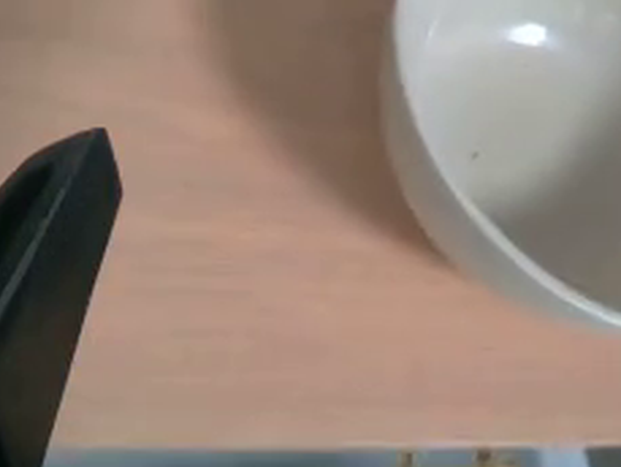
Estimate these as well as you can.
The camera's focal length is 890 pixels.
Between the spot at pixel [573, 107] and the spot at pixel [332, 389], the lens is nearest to the spot at pixel [332, 389].
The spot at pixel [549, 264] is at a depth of twenty-eight centimetres.
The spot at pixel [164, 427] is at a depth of twenty-three centimetres.
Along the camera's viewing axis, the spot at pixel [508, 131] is twenty-nine centimetres out.
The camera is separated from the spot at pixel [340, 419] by twenty-five centimetres.
